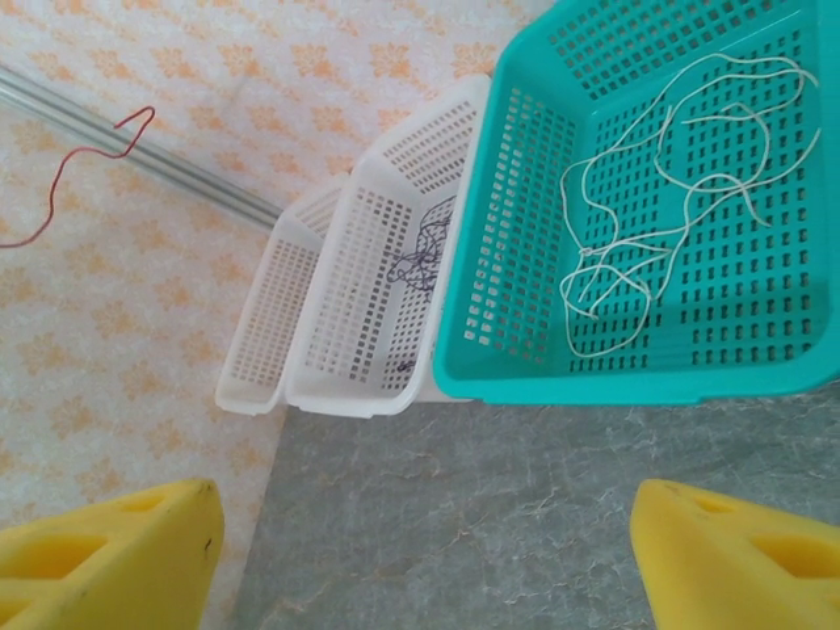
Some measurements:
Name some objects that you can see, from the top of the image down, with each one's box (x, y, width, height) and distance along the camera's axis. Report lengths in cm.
teal plastic basket: [434, 0, 406, 404]; 32.3 cm
white string: [559, 52, 261, 306]; 38.8 cm
white plastic basket: [286, 75, 204, 342]; 64.0 cm
white plastic basket: [215, 175, 133, 240]; 82.4 cm
dark purple string: [387, 197, 67, 104]; 65.3 cm

